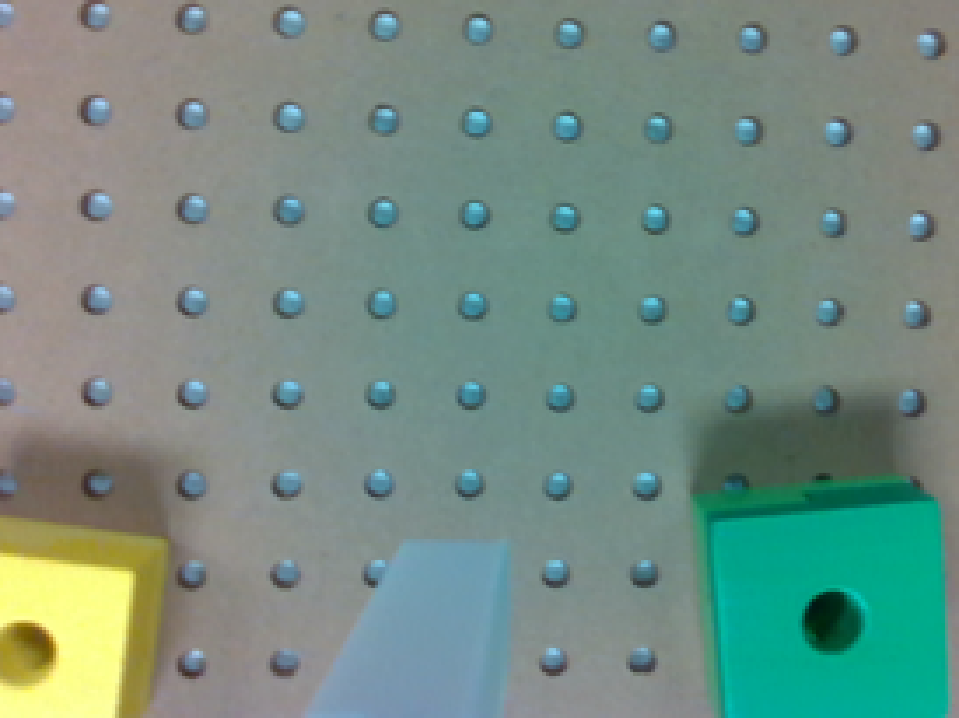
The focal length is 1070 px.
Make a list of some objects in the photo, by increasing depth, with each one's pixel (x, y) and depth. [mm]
yellow block: [78, 607], 270 mm
green block: [817, 600], 305 mm

